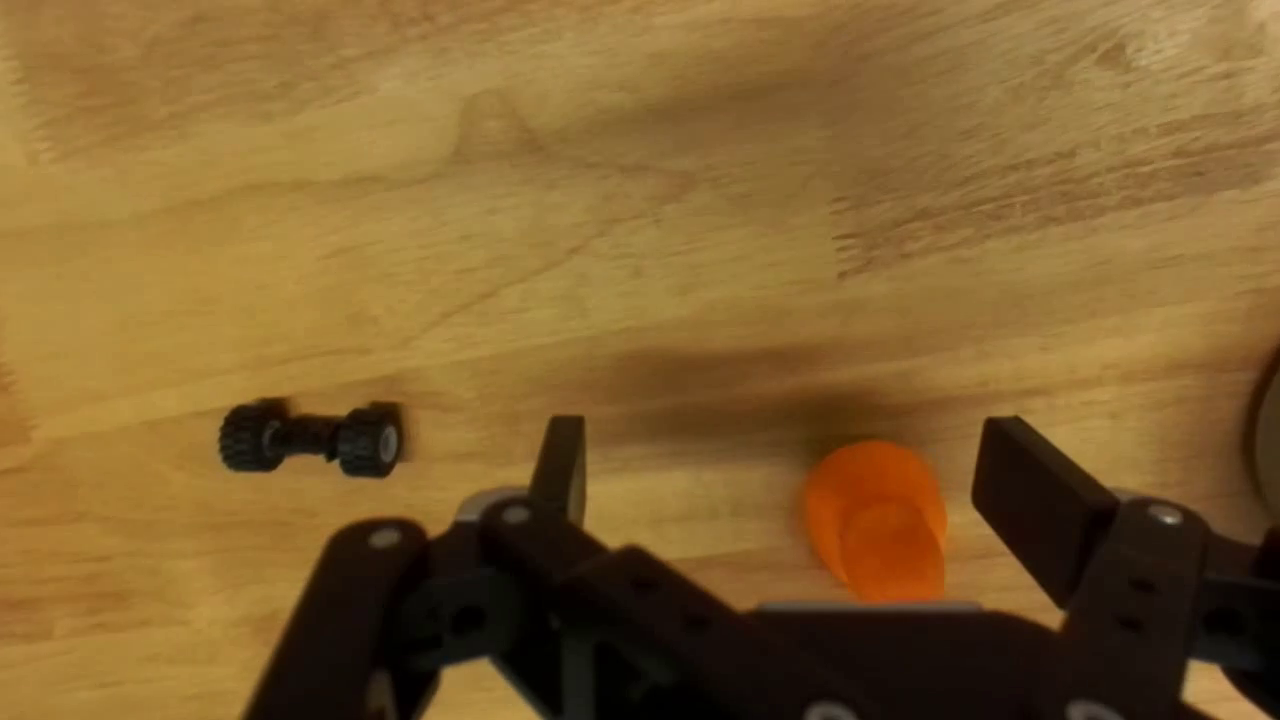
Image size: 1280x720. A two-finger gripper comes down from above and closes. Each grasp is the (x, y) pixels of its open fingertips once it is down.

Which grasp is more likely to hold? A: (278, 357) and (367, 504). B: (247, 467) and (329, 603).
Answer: A

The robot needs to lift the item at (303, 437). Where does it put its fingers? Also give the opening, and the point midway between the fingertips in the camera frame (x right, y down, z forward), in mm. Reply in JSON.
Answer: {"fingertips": [[317, 380], [331, 475]], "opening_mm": 32, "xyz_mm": [-98, 20, 227]}

